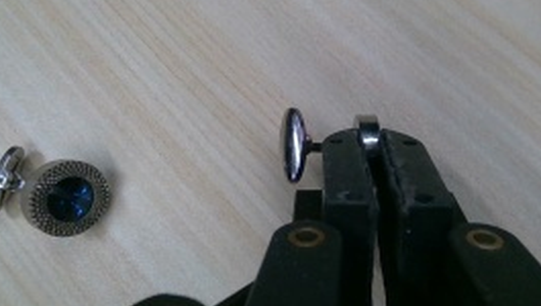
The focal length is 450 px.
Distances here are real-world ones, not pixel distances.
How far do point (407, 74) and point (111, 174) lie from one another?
8.5 centimetres

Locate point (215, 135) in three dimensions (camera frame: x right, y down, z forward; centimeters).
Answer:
(-1.4, -0.5, 12.3)

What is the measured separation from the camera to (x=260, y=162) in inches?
4.75

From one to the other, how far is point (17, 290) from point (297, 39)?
0.097 meters

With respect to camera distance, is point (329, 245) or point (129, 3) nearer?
point (329, 245)

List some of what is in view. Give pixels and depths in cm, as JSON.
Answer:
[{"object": "silver cufflink", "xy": [297, 143], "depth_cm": 9.3}]

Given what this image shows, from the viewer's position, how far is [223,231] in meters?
0.118

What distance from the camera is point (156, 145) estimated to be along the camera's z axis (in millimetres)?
124

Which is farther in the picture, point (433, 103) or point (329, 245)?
point (433, 103)

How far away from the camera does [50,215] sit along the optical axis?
112mm

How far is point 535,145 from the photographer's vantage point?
0.379 feet

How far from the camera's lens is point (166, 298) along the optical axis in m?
0.063

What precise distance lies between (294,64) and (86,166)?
6.0 cm

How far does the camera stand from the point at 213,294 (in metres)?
0.115

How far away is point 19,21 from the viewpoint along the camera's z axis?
134mm

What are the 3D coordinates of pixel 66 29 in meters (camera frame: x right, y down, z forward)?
(-0.057, -0.035, 0.132)

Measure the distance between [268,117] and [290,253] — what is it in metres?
0.062
